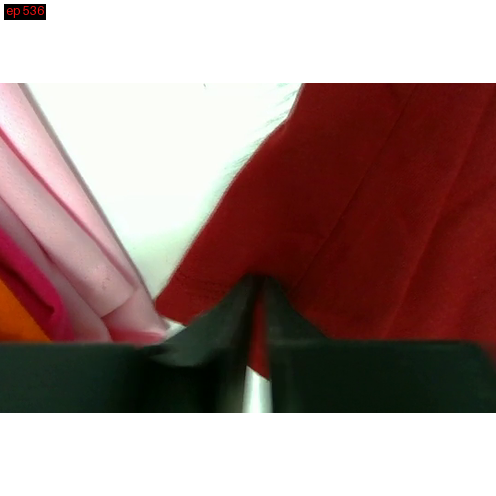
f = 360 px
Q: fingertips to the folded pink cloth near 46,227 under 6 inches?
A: Yes
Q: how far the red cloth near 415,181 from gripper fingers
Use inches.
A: 2.8 inches
